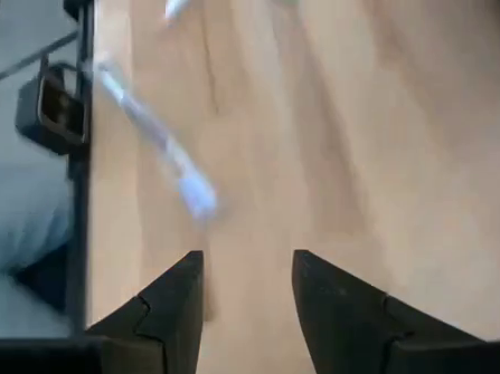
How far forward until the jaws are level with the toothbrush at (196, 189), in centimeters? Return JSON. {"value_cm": 11.5}
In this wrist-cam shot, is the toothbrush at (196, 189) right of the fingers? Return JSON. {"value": false}
